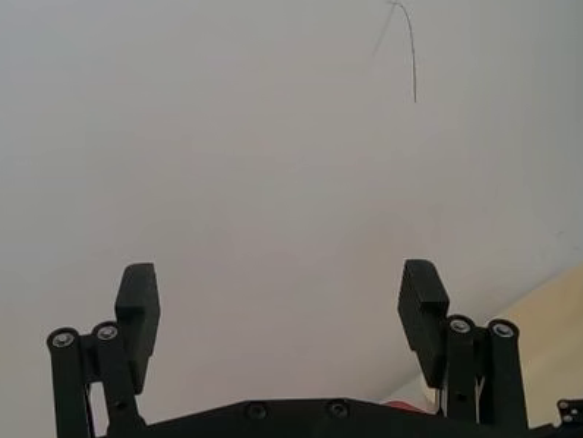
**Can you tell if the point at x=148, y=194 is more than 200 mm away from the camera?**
yes

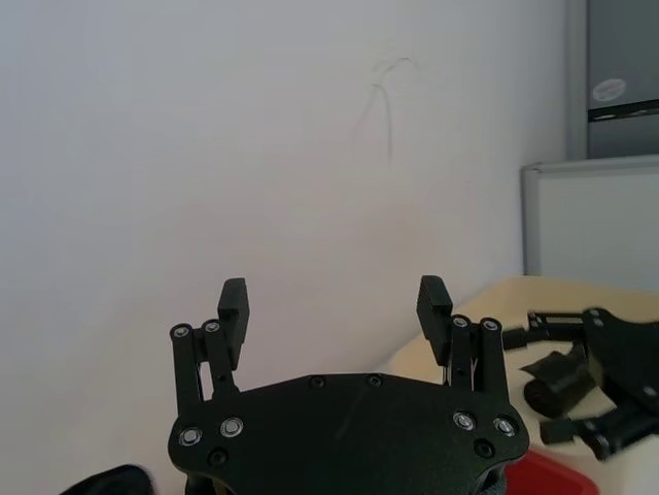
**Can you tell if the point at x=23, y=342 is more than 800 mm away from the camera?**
no

